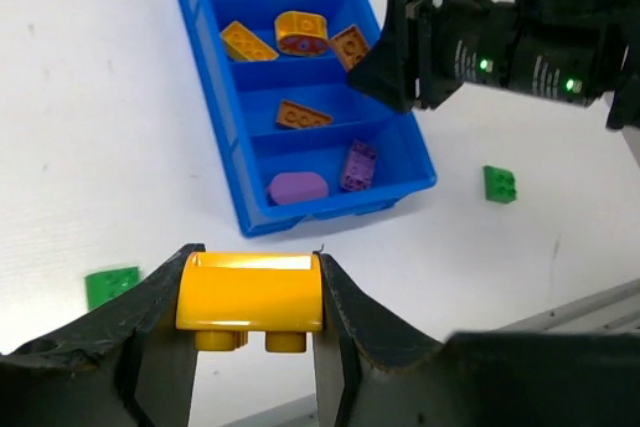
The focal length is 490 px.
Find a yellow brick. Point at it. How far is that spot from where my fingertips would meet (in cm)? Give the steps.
Where the fingertips would meet: at (256, 260), depth ≈ 14.9 cm
Yellow brick: at (303, 36), depth ≈ 55.5 cm
Forward = object depth − fingertip depth = 55.5 − 14.9 = 40.6 cm
Right of the fingertips ≈ 3.7 cm
Down from the fingertips ≈ -20.9 cm
Straight-line distance = √(forward² + right² + down²) = √(40.6² + 3.7² + (-20.9)²) = 45.8 cm
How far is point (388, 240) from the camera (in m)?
0.553
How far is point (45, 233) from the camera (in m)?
0.443
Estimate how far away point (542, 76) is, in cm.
31.6
